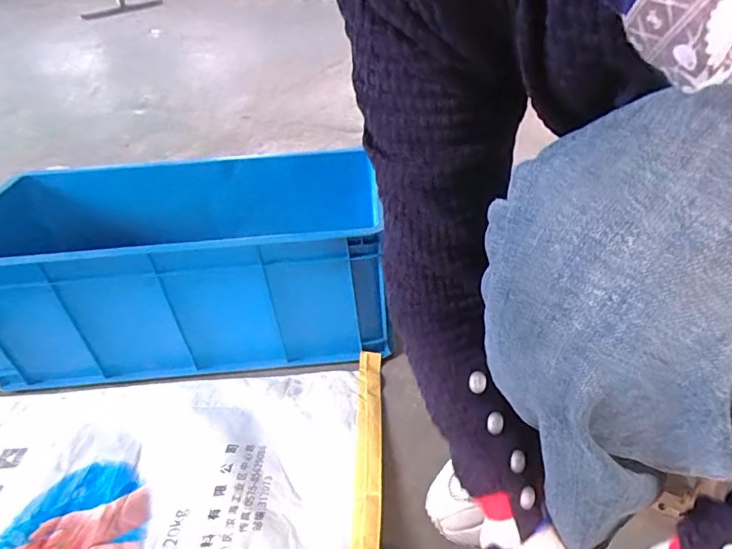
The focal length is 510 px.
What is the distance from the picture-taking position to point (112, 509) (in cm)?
57.6

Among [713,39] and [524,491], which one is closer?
[713,39]

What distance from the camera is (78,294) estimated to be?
68.2cm

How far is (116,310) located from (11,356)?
17.6 cm

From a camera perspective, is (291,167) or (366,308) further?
(291,167)

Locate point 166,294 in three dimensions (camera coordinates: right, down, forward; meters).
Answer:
(-0.256, 0.029, 0.690)

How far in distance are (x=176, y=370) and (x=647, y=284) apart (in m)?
0.720

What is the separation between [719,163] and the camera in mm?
138

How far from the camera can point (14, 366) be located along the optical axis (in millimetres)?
743

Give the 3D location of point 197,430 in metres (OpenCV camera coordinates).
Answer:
(-0.214, 0.203, 0.656)

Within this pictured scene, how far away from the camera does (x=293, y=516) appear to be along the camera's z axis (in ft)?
1.766

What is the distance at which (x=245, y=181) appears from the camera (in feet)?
2.993

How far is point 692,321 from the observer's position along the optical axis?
13.5 centimetres

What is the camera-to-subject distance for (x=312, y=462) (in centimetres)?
59.8

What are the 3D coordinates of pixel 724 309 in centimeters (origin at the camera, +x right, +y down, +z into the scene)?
(9.8, 1.0, 13.2)

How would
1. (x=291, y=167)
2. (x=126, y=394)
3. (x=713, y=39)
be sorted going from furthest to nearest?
(x=291, y=167), (x=126, y=394), (x=713, y=39)

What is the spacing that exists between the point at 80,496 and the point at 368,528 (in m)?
0.346

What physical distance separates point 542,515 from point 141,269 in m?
0.538

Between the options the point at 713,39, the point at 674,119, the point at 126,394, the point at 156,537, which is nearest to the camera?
the point at 713,39

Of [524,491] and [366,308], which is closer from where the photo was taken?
[524,491]

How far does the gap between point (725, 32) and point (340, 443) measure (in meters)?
0.568

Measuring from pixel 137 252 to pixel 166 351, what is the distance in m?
0.172

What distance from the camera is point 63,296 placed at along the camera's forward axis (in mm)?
689
